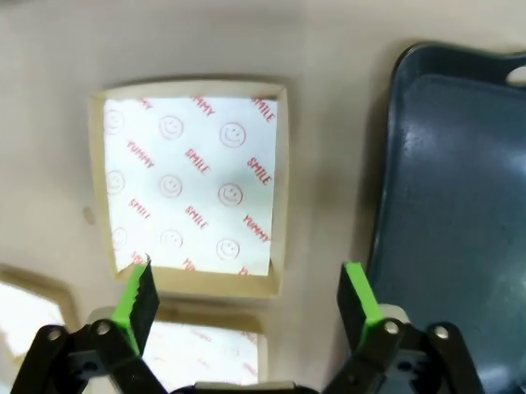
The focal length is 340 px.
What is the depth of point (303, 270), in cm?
25.6
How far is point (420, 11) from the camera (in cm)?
19.2
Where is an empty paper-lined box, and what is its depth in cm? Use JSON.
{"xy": [189, 181], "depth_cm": 24.8}
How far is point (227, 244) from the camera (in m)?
0.26
